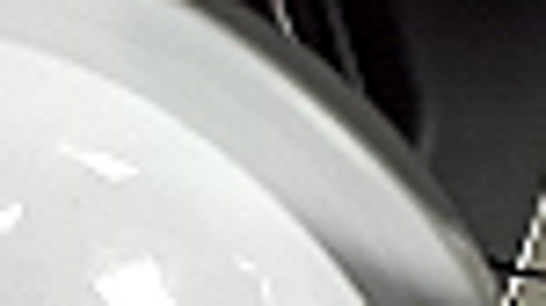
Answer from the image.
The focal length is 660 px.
**Question:** The surface at (353, 120) and the surface at (505, 32): which is further from the camera?
**Answer:** the surface at (505, 32)

**Question:** In this picture, how far from the camera is the surface at (243, 251)? Round it. Say it as you would aloud.
**Answer:** fourteen centimetres

**Question:** The surface at (404, 229) is how far from the camera? Round it. Say it as you would aloud.
**Answer:** ten centimetres

**Question:** distance camera the surface at (411, 10)
Round it. Say it as you would aloud.
**Answer:** forty-one centimetres

**Question:** How far back from the lens is the surface at (120, 156)? Round it. Say it as you would aloud.
**Answer:** fourteen centimetres

